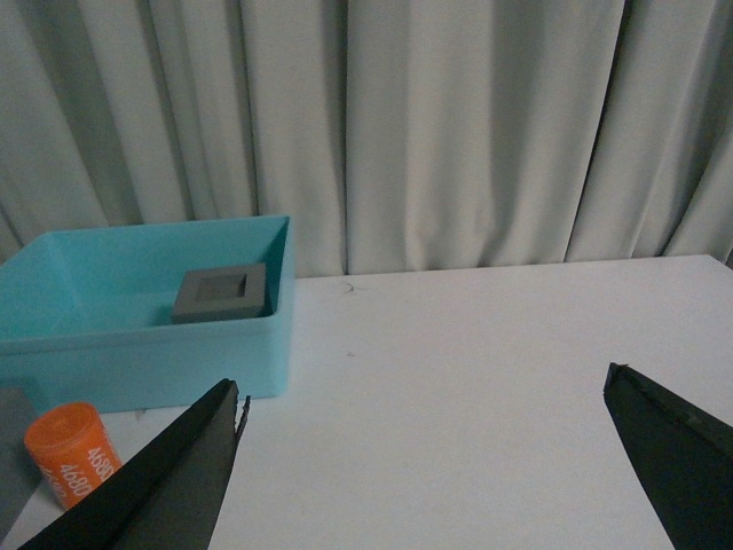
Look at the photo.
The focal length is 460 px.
Q1. Homework: given the wrist camera view, must the robot's hand move up or down to point directly at the orange cylinder located at x=67, y=441? Format: JSON
A1. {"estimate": "down"}

Q2. How far ahead of your fingertips is the orange cylinder located at x=67, y=441, counting only the way the gripper faces in m? Format: JSON
A2. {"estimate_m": 0.140}

Q3. How far is the orange cylinder located at x=67, y=441 laterally from where the fingertips are in m? Format: JSON Use signs: + is right.
A3. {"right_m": -0.218}

